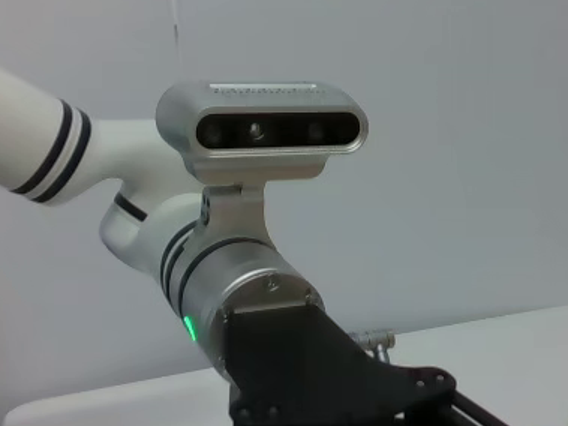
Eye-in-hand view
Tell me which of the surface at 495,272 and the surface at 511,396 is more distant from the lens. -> surface at 495,272
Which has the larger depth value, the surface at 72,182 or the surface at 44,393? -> surface at 44,393
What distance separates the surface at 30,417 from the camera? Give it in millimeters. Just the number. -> 808
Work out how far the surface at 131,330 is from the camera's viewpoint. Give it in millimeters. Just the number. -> 899
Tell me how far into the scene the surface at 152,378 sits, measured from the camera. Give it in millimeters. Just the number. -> 907
